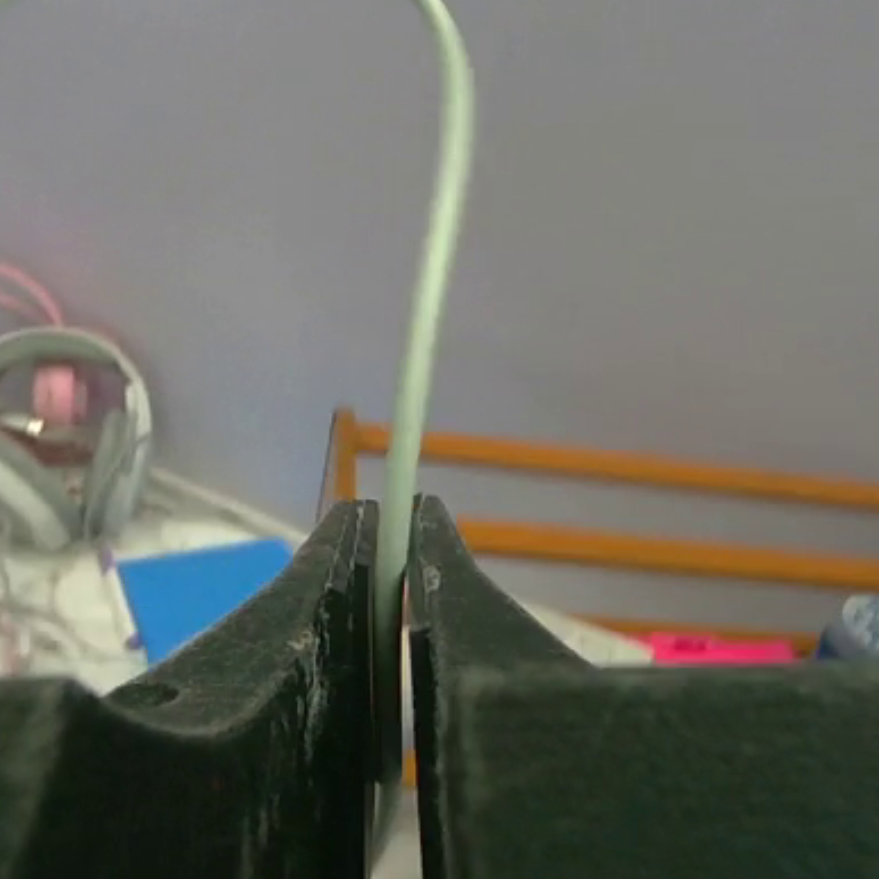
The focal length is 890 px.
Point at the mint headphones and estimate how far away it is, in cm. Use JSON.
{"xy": [23, 491], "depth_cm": 76.7}
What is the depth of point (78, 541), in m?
0.828
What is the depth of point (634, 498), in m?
0.561
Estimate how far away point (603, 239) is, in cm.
65.5
